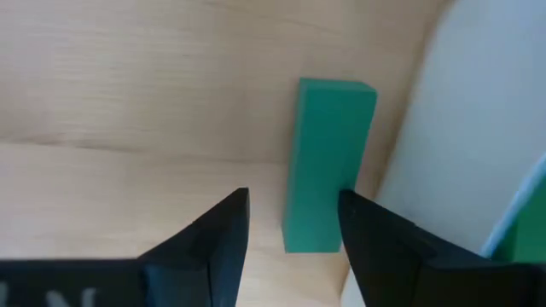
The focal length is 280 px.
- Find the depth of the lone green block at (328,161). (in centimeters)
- 10.2 cm
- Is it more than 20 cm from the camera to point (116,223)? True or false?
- false
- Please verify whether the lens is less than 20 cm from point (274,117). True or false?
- true
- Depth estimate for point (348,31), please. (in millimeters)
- 97 mm
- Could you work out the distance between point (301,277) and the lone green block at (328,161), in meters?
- 0.083 m
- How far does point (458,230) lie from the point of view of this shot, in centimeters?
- 8.0 cm
